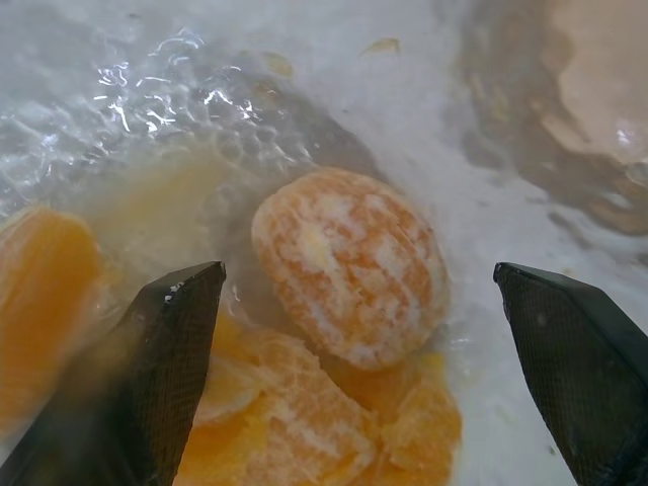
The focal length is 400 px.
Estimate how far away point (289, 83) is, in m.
0.12
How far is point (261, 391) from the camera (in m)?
0.09
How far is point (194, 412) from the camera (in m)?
0.08
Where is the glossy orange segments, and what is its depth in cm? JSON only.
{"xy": [349, 265], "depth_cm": 9.7}
